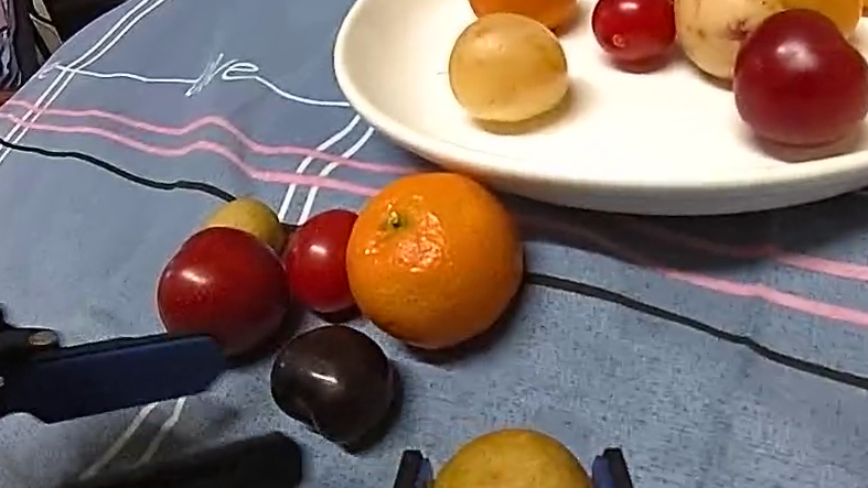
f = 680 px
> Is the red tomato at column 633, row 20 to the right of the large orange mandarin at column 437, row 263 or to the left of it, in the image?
Right
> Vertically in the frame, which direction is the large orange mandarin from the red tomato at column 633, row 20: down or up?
Down
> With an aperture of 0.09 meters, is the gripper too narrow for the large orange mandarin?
Nope
